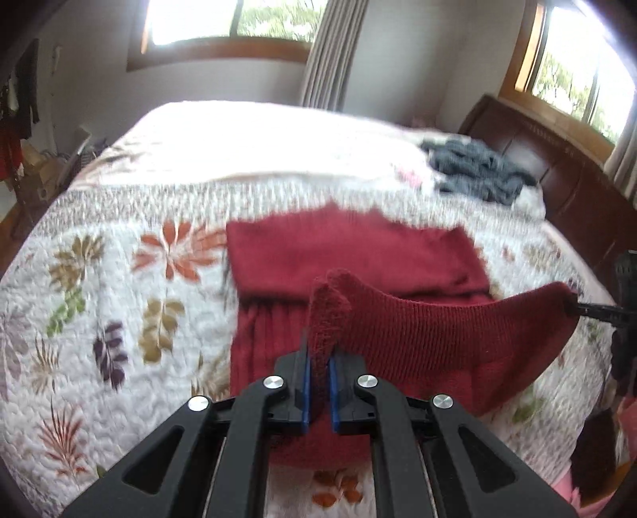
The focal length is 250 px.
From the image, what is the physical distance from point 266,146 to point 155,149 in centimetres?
37.6

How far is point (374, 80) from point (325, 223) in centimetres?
164.6

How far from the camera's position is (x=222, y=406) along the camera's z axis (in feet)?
0.216

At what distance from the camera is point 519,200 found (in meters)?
0.781

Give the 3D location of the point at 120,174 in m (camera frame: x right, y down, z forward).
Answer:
(-0.548, -0.265, 0.471)

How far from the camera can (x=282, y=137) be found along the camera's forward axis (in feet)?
2.597

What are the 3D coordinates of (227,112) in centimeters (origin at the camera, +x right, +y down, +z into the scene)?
(-41.8, -72.5, 89.5)

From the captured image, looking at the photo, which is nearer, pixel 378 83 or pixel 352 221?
pixel 352 221

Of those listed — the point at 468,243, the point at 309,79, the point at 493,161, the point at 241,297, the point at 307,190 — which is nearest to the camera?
the point at 241,297

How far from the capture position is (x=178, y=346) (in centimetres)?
23.3

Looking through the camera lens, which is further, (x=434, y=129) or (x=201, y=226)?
(x=434, y=129)

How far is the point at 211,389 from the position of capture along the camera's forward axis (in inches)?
8.45

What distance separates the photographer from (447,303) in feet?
1.225

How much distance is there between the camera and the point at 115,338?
199 millimetres

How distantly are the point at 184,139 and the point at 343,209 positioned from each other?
2.046 feet

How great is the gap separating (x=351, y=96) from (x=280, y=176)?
4.542ft

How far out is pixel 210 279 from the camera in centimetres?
31.2

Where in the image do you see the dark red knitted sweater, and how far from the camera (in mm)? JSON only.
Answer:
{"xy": [350, 255], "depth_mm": 387}
